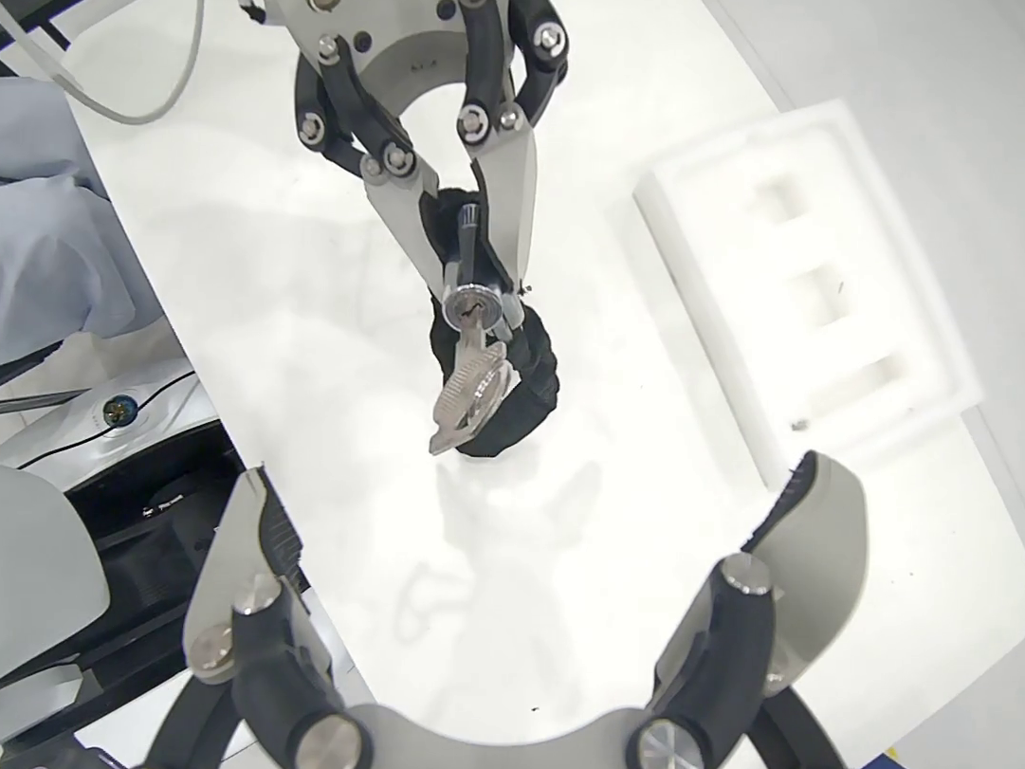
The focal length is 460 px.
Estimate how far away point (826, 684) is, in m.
0.401
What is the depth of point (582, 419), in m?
0.406
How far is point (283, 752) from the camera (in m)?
0.060
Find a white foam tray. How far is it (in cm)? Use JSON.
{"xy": [808, 284], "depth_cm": 38.8}
